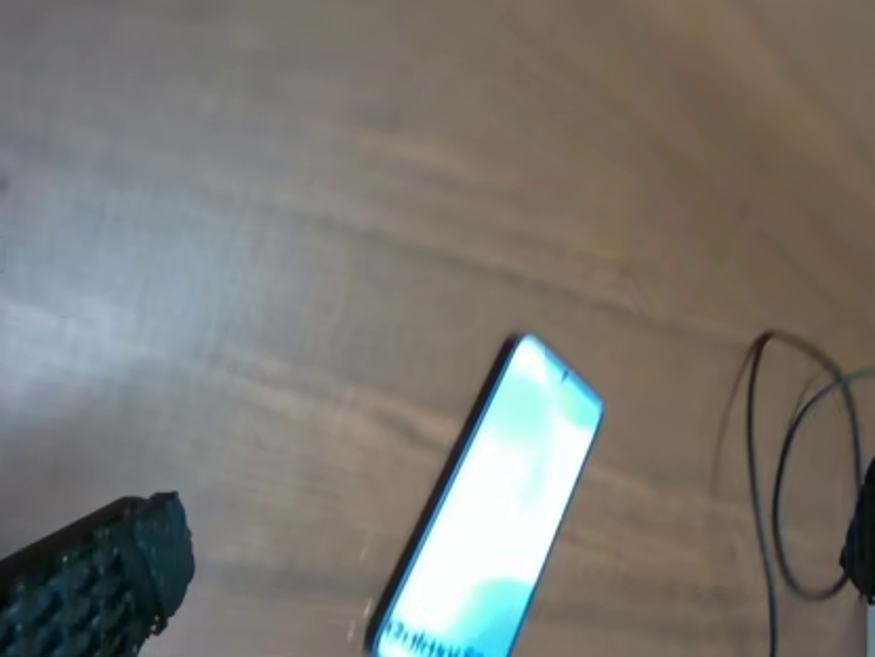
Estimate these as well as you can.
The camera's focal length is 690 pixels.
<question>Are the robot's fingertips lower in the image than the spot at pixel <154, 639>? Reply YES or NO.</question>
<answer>NO</answer>
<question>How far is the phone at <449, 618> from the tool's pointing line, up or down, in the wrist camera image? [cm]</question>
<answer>down: 18.4 cm</answer>
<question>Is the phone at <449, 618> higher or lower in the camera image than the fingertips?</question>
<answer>lower</answer>
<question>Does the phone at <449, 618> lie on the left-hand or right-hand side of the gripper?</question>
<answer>left</answer>
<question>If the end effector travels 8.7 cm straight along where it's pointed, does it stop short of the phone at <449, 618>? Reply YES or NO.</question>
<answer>YES</answer>
